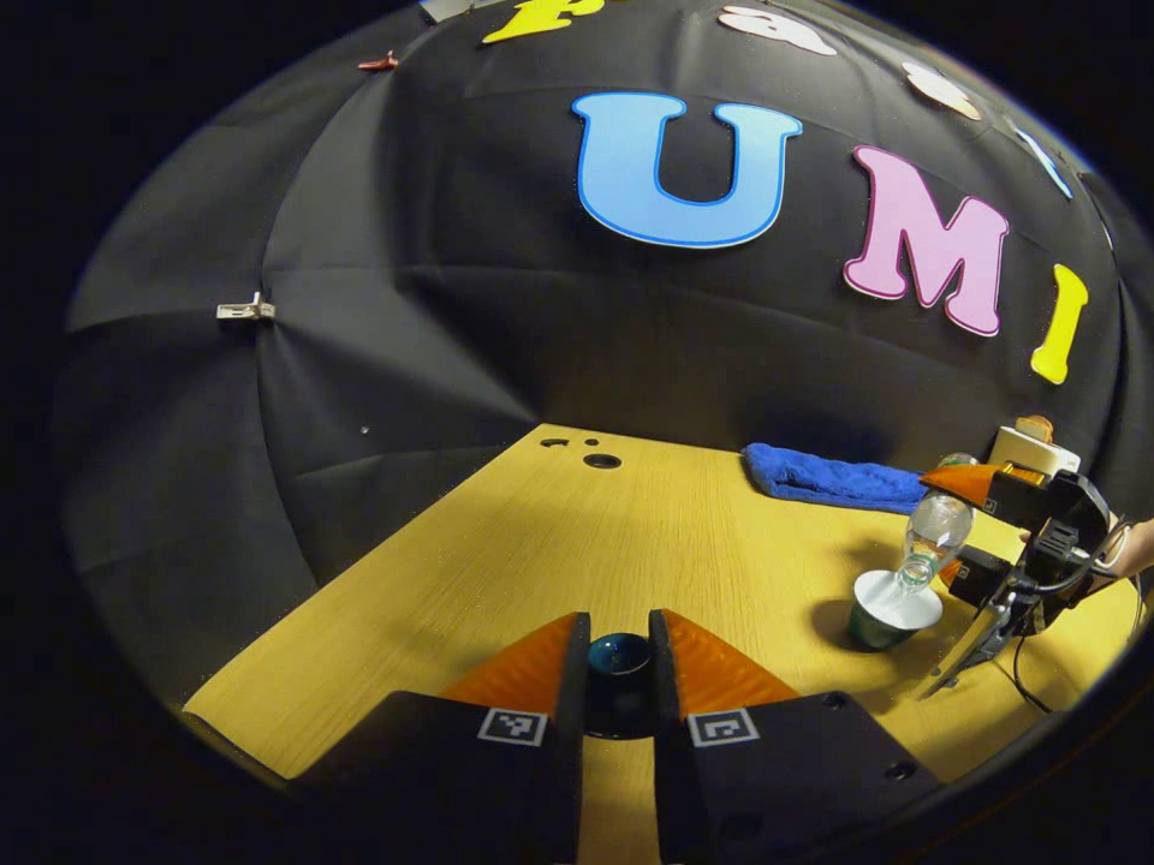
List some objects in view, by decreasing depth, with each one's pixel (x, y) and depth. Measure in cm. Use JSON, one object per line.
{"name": "blue towel", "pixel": [778, 472], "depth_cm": 53.3}
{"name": "blue letter U", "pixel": [618, 166], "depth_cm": 42.0}
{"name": "green and white cup", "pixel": [879, 620], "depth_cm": 19.9}

